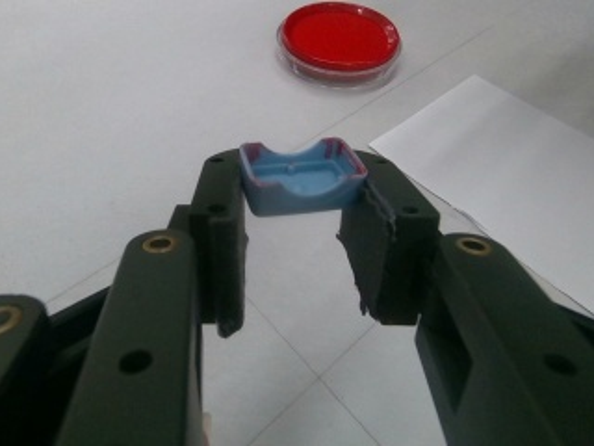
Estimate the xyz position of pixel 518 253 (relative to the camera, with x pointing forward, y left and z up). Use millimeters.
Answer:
(190, -100, -14)

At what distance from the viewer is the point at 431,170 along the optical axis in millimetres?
217

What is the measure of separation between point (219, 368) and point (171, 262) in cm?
9.5

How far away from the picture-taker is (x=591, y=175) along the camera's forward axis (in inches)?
8.83

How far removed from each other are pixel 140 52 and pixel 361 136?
0.512ft

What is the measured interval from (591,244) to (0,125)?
30.7 cm

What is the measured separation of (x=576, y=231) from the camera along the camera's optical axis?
0.201 m

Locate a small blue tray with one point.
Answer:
(301, 175)

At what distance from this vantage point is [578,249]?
0.639 ft

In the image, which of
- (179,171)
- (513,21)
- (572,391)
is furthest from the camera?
(513,21)

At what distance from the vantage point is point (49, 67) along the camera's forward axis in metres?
0.242

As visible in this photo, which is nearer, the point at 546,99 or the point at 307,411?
the point at 307,411

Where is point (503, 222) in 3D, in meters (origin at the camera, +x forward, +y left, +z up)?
(0.200, -0.099, 0.000)

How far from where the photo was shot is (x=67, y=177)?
193 millimetres

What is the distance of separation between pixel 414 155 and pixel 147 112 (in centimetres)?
15.1

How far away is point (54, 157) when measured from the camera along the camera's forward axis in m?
0.200

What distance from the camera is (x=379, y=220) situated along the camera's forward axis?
80 mm

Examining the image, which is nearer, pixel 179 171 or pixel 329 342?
pixel 329 342
